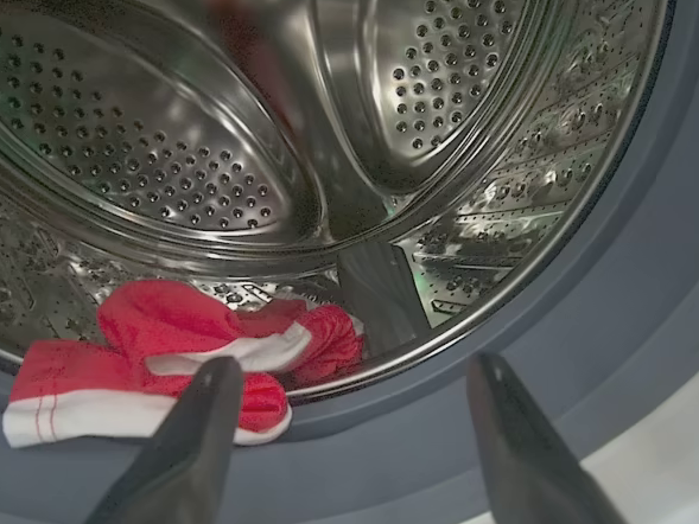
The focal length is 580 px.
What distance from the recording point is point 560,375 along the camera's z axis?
19.9cm

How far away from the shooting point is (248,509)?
22.0 centimetres

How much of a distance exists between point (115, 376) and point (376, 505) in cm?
11.1

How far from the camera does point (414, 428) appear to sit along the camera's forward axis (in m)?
0.230

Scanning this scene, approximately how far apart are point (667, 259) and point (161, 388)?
7.26 inches

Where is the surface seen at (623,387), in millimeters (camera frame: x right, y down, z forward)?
(85, 39, 178)

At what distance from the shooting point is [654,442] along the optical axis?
203 millimetres

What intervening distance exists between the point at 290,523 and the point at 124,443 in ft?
0.242

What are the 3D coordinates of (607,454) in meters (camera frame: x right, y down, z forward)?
(0.092, 0.070, 0.205)

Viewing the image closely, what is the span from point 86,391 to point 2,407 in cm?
3.3

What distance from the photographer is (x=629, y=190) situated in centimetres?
18.6

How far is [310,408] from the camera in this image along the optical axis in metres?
0.249

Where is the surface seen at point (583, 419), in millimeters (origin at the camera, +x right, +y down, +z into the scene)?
(76, 52, 187)

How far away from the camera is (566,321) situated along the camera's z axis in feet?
0.673

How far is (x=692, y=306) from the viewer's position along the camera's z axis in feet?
0.529

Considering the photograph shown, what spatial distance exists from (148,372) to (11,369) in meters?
0.057

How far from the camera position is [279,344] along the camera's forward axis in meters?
0.249
